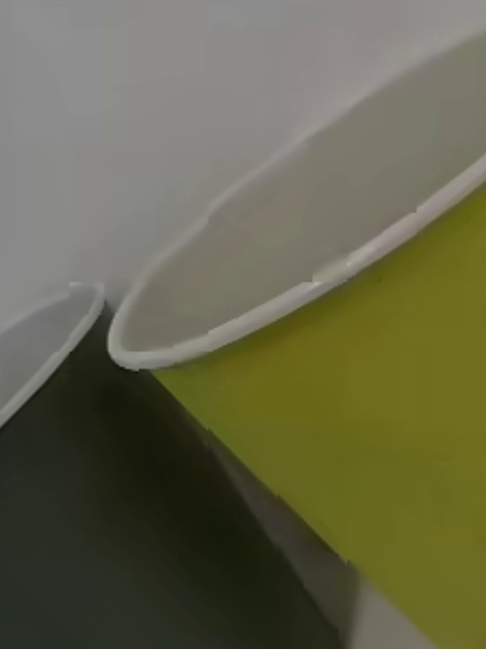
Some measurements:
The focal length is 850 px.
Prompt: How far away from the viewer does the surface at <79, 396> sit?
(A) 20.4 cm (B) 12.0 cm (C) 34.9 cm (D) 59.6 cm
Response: C

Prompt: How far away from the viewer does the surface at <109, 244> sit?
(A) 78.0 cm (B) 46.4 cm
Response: B

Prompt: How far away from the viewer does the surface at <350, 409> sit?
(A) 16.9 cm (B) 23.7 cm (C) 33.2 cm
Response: B

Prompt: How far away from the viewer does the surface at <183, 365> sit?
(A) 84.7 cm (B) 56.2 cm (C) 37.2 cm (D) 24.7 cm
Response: D

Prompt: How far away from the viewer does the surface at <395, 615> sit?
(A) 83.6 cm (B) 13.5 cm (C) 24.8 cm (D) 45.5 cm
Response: D

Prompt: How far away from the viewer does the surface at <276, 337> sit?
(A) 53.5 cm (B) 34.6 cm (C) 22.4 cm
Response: C

